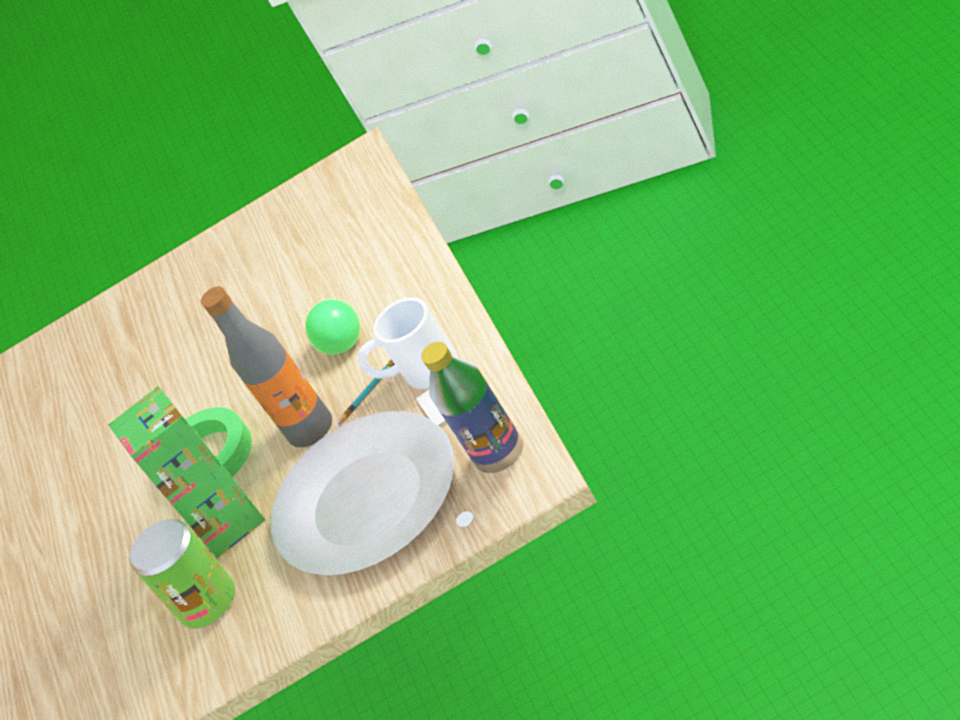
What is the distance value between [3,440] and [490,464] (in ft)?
2.466

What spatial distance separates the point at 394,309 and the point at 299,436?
0.183 m

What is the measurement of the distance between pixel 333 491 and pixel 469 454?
18.3cm

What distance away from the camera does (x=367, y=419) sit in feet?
7.455

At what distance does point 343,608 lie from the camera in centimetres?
211.6

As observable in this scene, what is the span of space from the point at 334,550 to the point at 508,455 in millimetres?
217

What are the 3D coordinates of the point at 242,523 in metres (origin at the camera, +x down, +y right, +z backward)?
(0.184, -0.267, -2.243)

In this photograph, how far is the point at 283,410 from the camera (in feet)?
7.440

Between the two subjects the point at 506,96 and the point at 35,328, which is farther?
the point at 35,328

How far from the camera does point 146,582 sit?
84.01 inches

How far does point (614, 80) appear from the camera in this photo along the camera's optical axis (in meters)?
3.365

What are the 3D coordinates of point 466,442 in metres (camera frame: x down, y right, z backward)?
(0.088, -0.014, -2.125)

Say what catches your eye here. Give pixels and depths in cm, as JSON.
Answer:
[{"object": "ball", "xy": [332, 326], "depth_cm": 235.0}, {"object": "plate", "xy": [362, 493], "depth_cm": 221.5}]

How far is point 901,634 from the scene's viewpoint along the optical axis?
2.684 metres

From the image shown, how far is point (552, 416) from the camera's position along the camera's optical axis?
3237mm

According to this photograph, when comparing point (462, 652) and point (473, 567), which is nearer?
point (473, 567)

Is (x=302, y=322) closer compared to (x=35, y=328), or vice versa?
(x=302, y=322)

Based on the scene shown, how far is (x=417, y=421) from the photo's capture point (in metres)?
2.236
